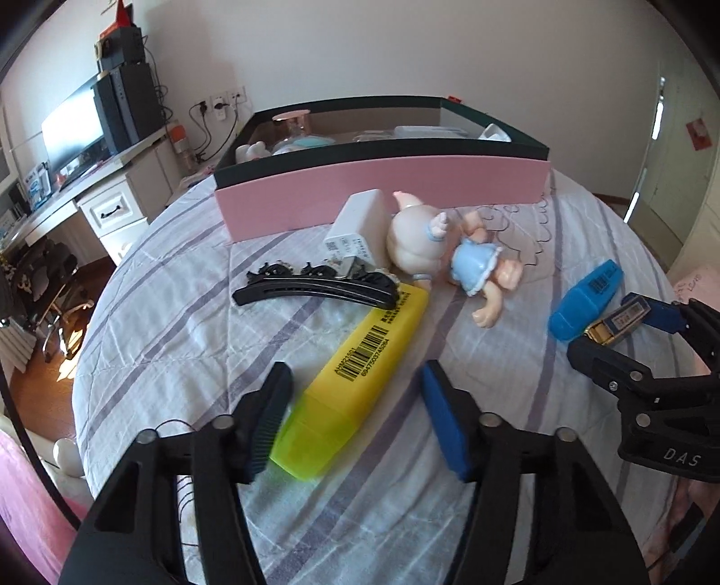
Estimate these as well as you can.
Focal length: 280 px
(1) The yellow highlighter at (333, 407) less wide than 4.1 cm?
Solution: yes
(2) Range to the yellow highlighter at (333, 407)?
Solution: 0.10 m
